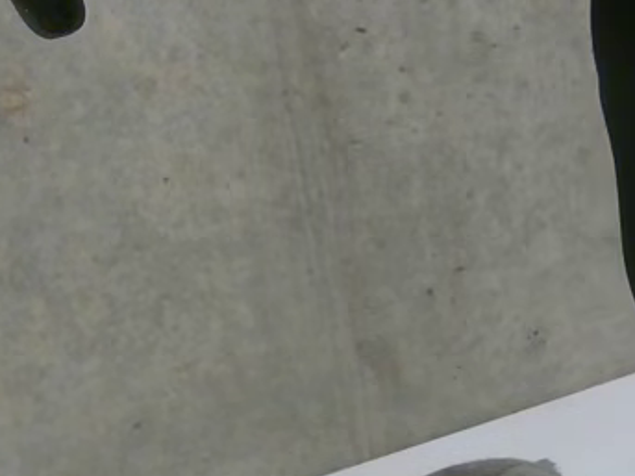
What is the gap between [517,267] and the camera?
0.769 meters

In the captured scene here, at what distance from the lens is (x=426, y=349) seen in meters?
0.748

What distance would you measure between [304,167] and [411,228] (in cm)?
12.7

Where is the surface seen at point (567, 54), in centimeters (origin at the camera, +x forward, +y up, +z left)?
(76.6, 19.8, -27.0)

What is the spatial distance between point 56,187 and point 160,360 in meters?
0.181

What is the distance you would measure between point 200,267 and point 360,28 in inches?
10.91

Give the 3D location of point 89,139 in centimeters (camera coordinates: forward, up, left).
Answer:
(64.9, 8.7, 20.1)

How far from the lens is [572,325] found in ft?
2.600

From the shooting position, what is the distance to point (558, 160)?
77.3 centimetres

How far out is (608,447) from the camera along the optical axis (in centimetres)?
66.5

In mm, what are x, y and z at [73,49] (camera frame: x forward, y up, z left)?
(639, 166, 213)

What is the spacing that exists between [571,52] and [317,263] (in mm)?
359

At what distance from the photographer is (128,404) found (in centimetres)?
67.5

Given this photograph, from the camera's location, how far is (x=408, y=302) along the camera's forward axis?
740mm

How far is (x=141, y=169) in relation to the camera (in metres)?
0.662

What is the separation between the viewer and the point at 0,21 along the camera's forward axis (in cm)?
62.2

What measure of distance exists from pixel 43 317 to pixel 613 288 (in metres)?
0.593

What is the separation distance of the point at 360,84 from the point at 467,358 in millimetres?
305
